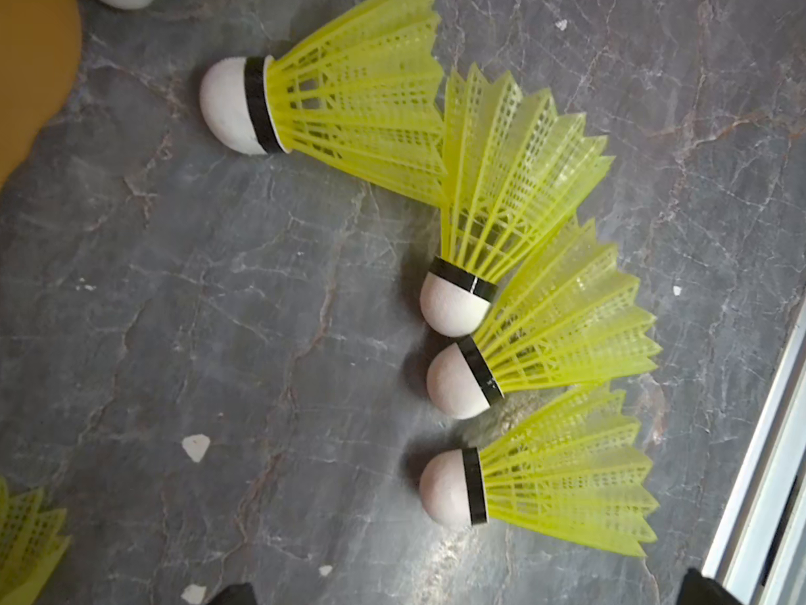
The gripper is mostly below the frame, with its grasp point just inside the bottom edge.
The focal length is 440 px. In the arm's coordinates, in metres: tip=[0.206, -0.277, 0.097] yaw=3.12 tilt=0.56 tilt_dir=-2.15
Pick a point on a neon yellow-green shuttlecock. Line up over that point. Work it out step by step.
Neon yellow-green shuttlecock: at (555, 480)
Spot straight below the gripper: (402, 487)
Offset right in the image: about 0.047 m
Offset up in the image: about 0.009 m
Image right, in the arm's axes = (cos(yaw), sin(yaw)) = (cos(3.12), sin(3.12)) = (-1.000, 0.022)
Image up, in the arm's axes = (-sin(yaw), cos(yaw)) = (-0.022, -1.000)
Move = offset right * image right + offset up * image up = 0.047 * (-1.000, 0.022) + 0.009 * (-0.022, -1.000) = (-0.047, -0.008) m
Goal = tip + move = (0.206, -0.277) + (-0.047, -0.008) = (0.159, -0.285) m
Length of the move = sqrt((-0.047)^2 + (-0.008)^2) = 0.048 m
Lined up before moving (within 0.02 m)? 0.048 >= 0.02, so no
